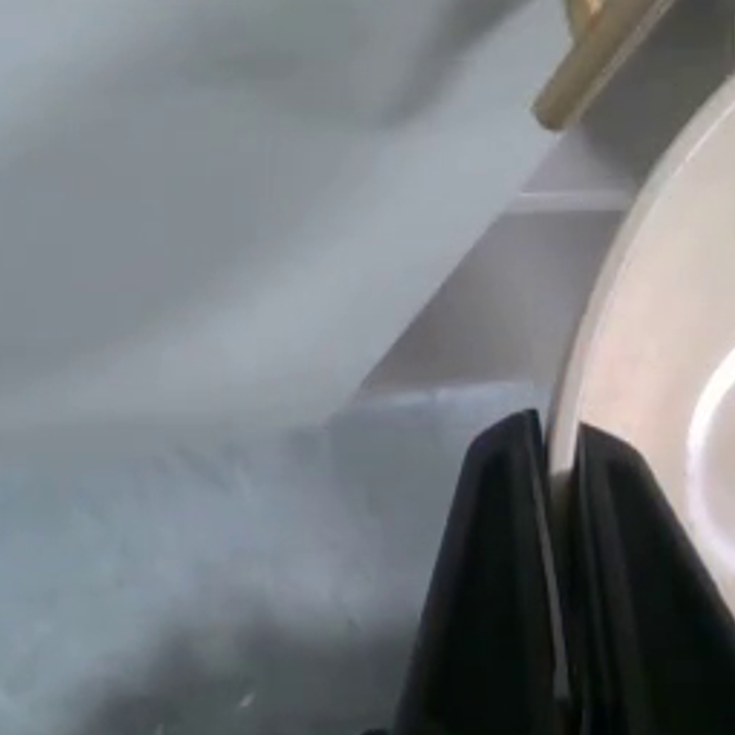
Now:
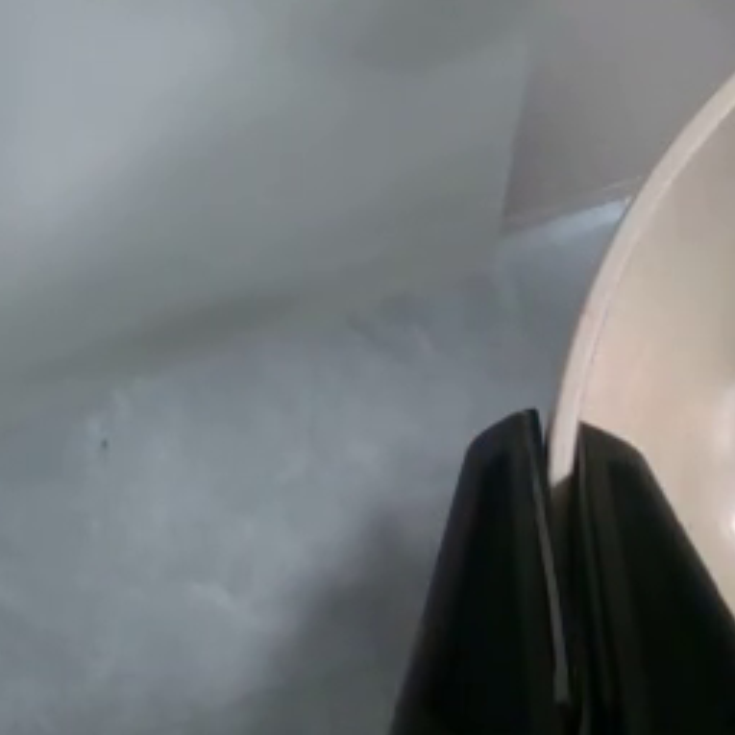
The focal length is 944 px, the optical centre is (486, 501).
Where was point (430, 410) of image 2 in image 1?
[241, 541]
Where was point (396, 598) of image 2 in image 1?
[179, 713]
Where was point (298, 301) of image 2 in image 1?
[159, 427]
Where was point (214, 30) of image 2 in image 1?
[246, 243]
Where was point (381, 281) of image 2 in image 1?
[237, 423]
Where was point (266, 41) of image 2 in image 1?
[276, 256]
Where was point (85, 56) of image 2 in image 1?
[146, 241]
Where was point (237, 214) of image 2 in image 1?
[165, 357]
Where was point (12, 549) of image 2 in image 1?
out of view
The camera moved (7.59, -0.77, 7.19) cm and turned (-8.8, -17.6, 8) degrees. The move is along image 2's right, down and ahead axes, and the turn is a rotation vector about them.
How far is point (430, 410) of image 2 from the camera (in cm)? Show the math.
Match in image 1: (241, 541)
Lens distortion: small
Without the rotation = (241, 541) rotated by (8.8, 17.6, -8) degrees = (533, 409)
Shift in x = 533 - 430 = 103 px
Pixels from centre = 533 - 486 = 47 px
Depth = (focal length * move right - pixels from centre * move ahead) / shift = (944 * 7.59 - 47 * 7.19) / 103 = (7164.96 - 337.93) / 103 = 6827.03 / 103 = 66.3 cm
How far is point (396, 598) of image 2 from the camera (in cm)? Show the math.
Match in image 1: (179, 713)
Lens distortion: small
Without the rotation = (179, 713) rotated by (8.8, 17.6, -8) degrees = (502, 576)
Shift in x = 502 - 396 = 106 px
Pixels from centre = 502 - 486 = 16 px
Depth = (focal length * move right - pixels from centre * move ahead) / shift = (944 * 7.59 - 16 * 7.19) / 106 = (7164.96 - 115.04) / 106 = 7049.92 / 106 = 66.5 cm
